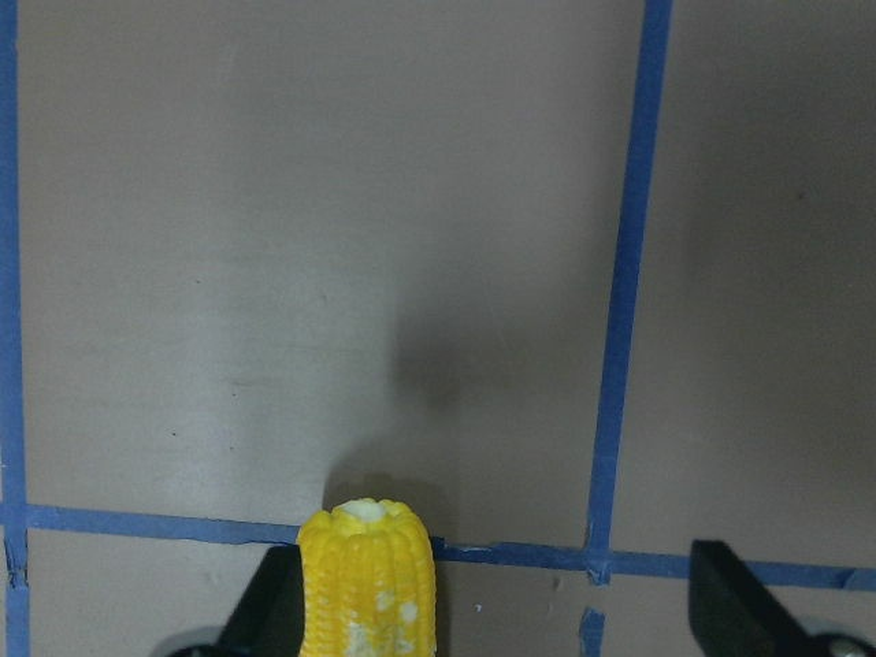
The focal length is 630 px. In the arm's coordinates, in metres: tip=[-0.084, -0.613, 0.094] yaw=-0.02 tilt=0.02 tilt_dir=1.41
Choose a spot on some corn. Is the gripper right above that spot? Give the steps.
Corn: at (366, 550)
Where the gripper would land: (474, 455)
Gap right in the picture: about -0.039 m
Gap up in the picture: about -0.020 m
Picture right, in the arm's axes = (cos(yaw), sin(yaw)) = (cos(-0.02), sin(-0.02)) = (1.000, -0.020)
Picture up, in the arm's axes = (-sin(yaw), cos(yaw)) = (0.020, 1.000)
Move = gap right * picture right + gap up * picture up = -0.039 * (1.000, -0.020) + (-0.020) * (0.020, 1.000) = (-0.039, -0.019) m
Goal = tip + move = (-0.084, -0.613) + (-0.039, -0.019) = (-0.123, -0.632) m
Distance to move = sqrt((-0.039)^2 + (-0.019)^2) = 0.043 m
Lined up (within 0.02 m)? 0.043 >= 0.02, so no
